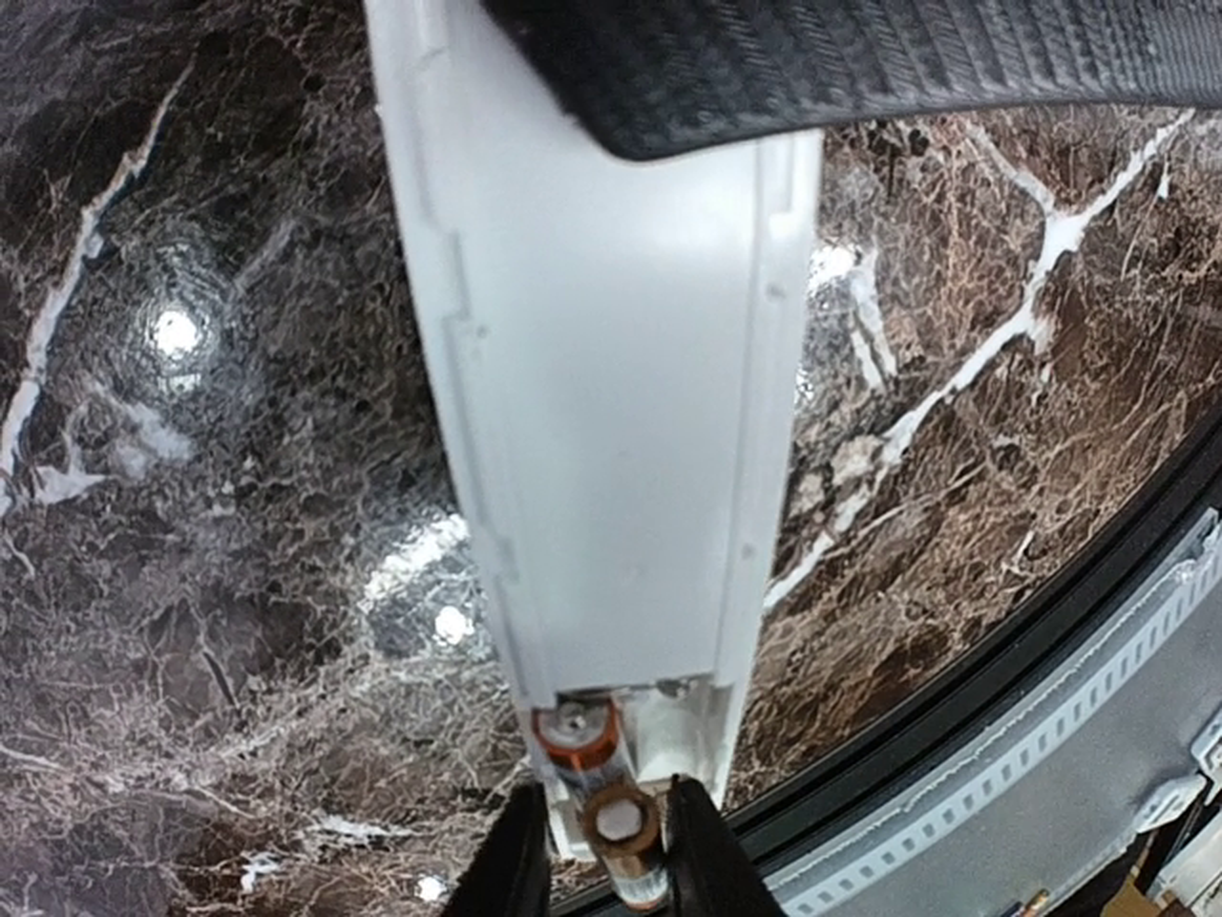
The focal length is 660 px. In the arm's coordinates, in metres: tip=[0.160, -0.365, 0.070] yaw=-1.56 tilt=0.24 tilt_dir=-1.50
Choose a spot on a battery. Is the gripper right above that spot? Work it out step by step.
Battery: pixel (621, 820)
Going straight down, the gripper lands at: (610, 808)
Gap right in the picture ≈ -0.002 m
Gap up in the picture ≈ 0.013 m
Picture right, in the arm's axes = (cos(yaw), sin(yaw)) = (cos(-1.56), sin(-1.56)) = (0.011, -1.000)
Picture up, in the arm's axes = (-sin(yaw), cos(yaw)) = (1.000, 0.011)
Move = gap right · picture right + gap up · picture up = -0.002 · (0.011, -1.000) + 0.013 · (1.000, 0.011) = (0.013, 0.002) m
Target = tip + move = (0.160, -0.365) + (0.013, 0.002) = (0.173, -0.363) m
Length of the move = √(0.013² + 0.002²) = 0.013 m
Lined up (within 0.02 m)? 0.013 < 0.02, so yes
